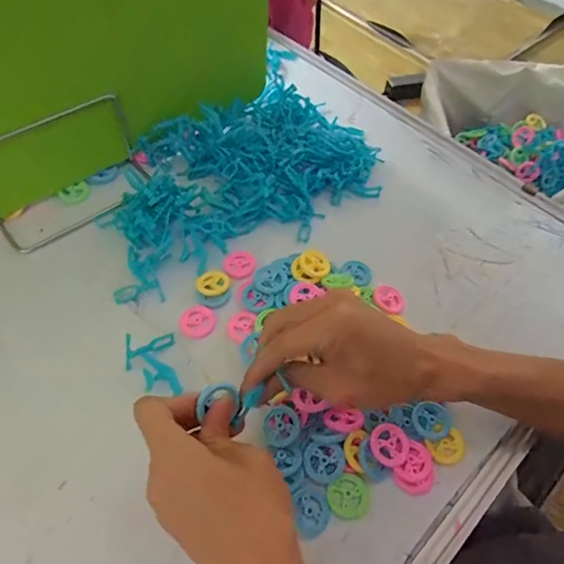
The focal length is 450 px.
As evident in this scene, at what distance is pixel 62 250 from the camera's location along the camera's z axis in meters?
0.424

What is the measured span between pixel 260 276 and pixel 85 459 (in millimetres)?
200

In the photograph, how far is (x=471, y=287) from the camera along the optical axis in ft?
1.411

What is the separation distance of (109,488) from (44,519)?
0.044 metres

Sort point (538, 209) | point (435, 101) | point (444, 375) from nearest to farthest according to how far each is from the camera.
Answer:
point (444, 375) → point (538, 209) → point (435, 101)

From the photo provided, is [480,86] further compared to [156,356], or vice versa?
[480,86]

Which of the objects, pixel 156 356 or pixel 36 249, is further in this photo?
pixel 36 249

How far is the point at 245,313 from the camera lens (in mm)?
394

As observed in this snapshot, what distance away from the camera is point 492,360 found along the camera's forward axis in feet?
1.004

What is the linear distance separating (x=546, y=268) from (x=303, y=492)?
327 millimetres

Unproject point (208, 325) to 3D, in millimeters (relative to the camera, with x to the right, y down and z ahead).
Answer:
(-64, 38, 390)

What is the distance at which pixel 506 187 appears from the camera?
513 millimetres

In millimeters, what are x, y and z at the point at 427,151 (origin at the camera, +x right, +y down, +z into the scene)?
(176, -159, 543)

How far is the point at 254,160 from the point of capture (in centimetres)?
48.0

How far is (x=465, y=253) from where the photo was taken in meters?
0.453

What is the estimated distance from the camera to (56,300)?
397 millimetres

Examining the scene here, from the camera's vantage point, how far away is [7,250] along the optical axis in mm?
420

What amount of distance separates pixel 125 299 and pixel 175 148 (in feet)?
0.595

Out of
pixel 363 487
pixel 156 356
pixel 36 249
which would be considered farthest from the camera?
pixel 36 249

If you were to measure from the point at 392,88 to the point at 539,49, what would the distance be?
537mm

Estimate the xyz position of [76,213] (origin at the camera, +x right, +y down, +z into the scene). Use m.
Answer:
(-0.206, -0.069, 0.450)

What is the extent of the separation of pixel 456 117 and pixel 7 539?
83.5cm

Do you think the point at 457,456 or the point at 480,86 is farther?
the point at 480,86
